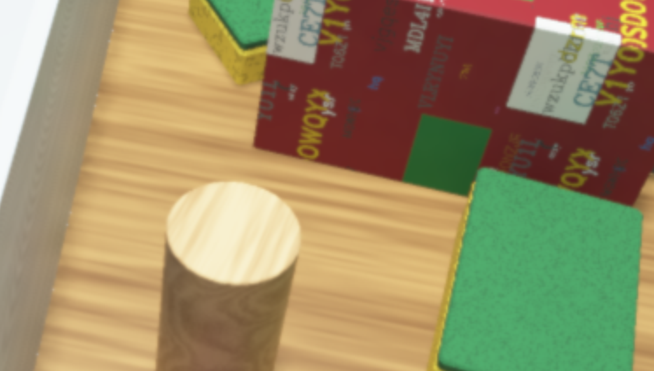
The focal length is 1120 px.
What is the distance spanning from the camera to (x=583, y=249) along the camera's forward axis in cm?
43.5

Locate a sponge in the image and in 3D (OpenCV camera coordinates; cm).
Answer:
(535, 314), at (7.4, 4.6, 40.9)

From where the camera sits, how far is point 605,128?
45.5 cm

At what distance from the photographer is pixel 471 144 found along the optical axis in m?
0.472

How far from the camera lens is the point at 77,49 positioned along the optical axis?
420 millimetres

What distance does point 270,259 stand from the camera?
33.6 cm

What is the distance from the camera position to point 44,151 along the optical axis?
0.365 m
